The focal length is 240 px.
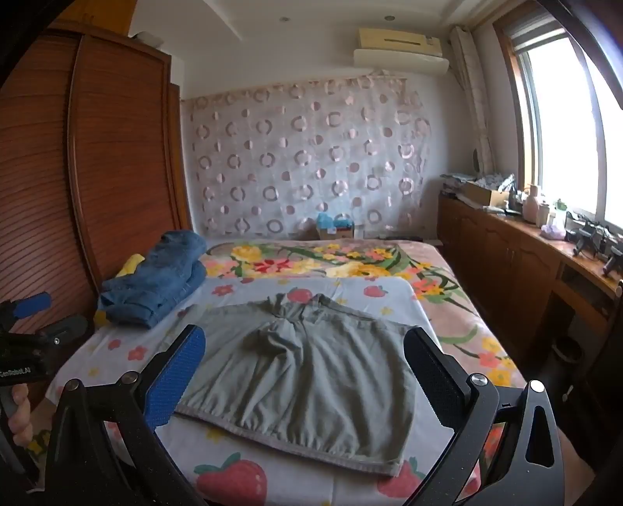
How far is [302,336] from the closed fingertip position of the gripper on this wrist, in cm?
26.0

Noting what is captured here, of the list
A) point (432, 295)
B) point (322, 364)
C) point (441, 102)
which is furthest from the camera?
point (441, 102)

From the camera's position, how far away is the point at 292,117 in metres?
1.869

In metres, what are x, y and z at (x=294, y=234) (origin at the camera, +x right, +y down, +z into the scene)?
(-0.106, -0.231, 2.299)

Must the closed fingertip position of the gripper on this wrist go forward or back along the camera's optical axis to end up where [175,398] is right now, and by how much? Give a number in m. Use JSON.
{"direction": "back", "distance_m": 0.059}

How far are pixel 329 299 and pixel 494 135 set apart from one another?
82.42 inches

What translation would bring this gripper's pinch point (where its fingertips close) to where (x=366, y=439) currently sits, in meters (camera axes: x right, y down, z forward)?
(0.065, 0.158, 0.068)

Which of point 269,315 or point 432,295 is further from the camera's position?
point 432,295

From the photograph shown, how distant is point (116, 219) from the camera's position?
841mm

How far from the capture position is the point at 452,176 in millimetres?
1717

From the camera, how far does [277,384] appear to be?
0.919 ft

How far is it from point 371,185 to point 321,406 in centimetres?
205.6

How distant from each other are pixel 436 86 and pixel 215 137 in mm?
2189

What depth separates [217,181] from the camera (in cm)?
215.9

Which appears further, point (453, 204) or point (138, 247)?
point (453, 204)

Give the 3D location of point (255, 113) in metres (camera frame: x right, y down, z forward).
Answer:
(-0.456, -1.326, 1.873)

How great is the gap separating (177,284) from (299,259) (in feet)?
3.151

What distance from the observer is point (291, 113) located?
1.857 m

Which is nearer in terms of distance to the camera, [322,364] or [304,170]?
[322,364]

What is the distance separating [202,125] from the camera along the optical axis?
1939 millimetres

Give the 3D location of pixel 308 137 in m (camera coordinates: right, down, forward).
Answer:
(0.030, -1.070, 1.935)

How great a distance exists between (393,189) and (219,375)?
82.17 inches

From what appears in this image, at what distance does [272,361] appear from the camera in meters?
0.322

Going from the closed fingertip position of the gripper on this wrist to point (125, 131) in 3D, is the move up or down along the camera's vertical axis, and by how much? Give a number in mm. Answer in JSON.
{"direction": "up", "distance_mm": 664}

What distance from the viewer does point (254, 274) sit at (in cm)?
124.7

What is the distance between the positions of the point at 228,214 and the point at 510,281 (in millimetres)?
2406

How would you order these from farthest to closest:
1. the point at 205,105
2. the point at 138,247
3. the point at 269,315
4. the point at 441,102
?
the point at 205,105
the point at 441,102
the point at 138,247
the point at 269,315
